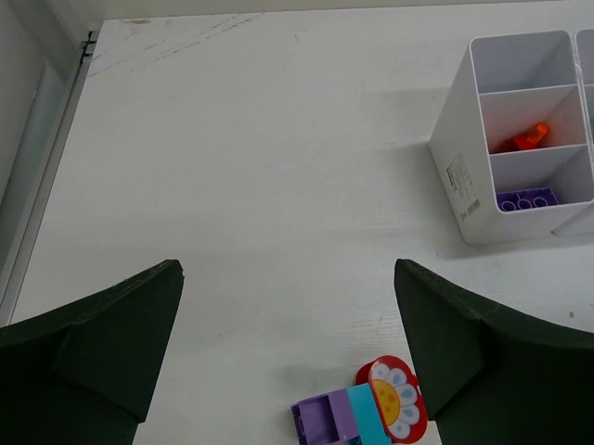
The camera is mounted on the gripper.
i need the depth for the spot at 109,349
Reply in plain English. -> Close to 9.6 centimetres.
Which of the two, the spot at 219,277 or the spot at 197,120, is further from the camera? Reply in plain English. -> The spot at 197,120 lies farther out.
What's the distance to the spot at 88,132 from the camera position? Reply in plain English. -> The camera is 44.8 centimetres from the spot at 88,132.
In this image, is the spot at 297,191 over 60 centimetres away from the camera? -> no
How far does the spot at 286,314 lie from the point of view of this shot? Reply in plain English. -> Close to 34.2 centimetres.
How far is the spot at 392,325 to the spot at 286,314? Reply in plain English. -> Around 9.9 centimetres.
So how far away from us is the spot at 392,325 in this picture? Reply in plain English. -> The spot at 392,325 sits about 33.6 centimetres away.
